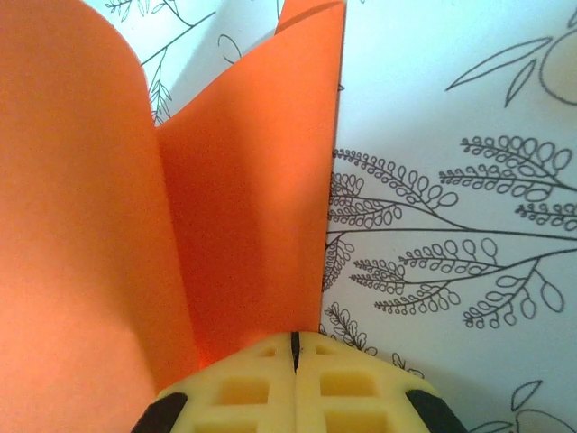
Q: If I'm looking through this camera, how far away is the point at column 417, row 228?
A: 2.7 inches
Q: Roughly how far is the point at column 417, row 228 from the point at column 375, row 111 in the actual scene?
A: 1.0 inches
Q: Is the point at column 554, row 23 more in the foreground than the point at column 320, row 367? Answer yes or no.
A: yes
